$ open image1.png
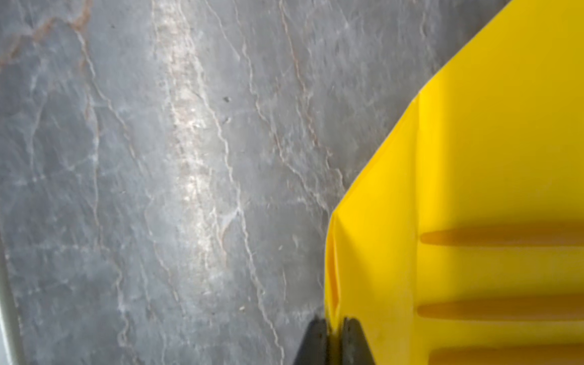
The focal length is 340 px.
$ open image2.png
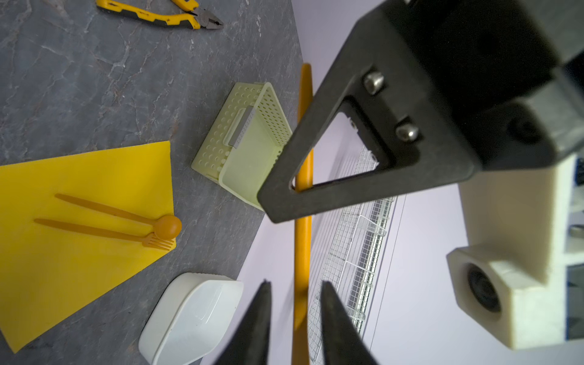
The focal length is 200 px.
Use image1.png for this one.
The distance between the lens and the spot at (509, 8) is 11 centimetres.
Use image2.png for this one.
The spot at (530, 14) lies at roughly 5 centimetres from the camera.
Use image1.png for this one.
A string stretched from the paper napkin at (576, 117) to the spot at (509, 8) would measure 4 centimetres.
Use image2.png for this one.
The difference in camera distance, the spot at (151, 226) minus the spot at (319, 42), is -32 centimetres.
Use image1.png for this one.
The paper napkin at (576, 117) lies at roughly 11 centimetres from the camera.
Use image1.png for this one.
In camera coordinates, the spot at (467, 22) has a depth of 11 centimetres.
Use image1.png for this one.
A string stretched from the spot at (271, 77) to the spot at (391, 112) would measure 5 centimetres.
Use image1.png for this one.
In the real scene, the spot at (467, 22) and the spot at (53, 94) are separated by 15 centimetres, point to point.
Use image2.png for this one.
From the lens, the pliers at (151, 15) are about 25 centimetres away.
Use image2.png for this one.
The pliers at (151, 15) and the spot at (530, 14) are 34 centimetres apart.
